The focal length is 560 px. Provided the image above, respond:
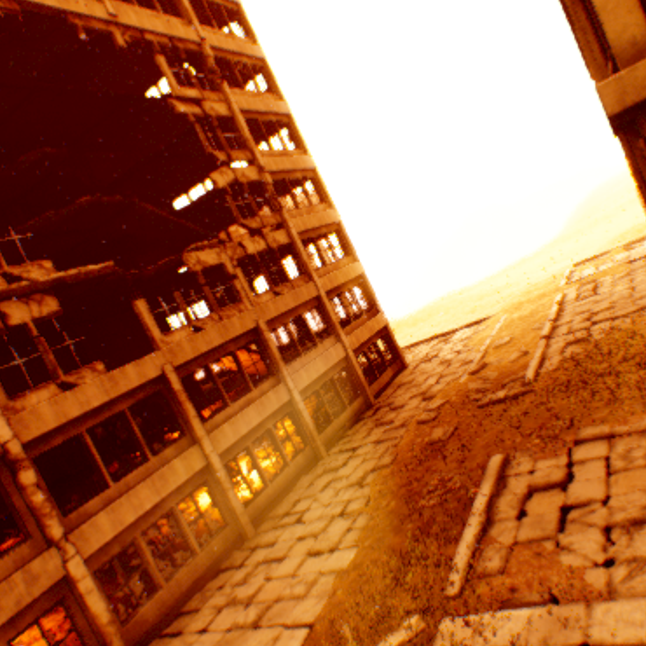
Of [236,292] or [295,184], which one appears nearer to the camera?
[236,292]

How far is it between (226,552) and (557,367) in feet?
39.6

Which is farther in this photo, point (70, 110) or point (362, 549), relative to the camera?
point (70, 110)

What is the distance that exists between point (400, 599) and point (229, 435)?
930 centimetres

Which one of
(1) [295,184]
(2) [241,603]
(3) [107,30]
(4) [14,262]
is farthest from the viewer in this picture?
(1) [295,184]

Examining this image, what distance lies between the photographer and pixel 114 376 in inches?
608

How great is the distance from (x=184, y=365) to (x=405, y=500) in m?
8.05

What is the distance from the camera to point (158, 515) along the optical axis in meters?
15.2

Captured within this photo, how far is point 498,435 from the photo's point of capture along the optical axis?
49.8 feet

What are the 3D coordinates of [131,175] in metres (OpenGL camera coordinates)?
(-9.55, 7.41, -28.61)

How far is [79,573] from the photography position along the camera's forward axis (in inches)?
509

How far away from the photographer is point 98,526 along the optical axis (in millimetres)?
13714

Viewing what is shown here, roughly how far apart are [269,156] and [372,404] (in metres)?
12.5

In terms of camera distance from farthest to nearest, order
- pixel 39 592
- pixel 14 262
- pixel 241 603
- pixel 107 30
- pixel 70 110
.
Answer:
pixel 70 110 > pixel 14 262 > pixel 107 30 > pixel 241 603 > pixel 39 592

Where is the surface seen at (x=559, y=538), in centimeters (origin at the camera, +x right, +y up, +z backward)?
(421, -383, -971)

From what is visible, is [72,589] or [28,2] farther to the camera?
[28,2]

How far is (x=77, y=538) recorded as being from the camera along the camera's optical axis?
13.2m

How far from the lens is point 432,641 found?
889 centimetres

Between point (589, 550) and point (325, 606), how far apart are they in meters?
5.48

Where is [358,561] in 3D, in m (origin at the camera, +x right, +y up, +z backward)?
(0.84, -5.43, -12.70)

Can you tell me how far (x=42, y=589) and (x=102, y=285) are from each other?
8.78 m

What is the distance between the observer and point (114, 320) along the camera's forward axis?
28305 millimetres

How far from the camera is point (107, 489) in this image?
14.3 meters
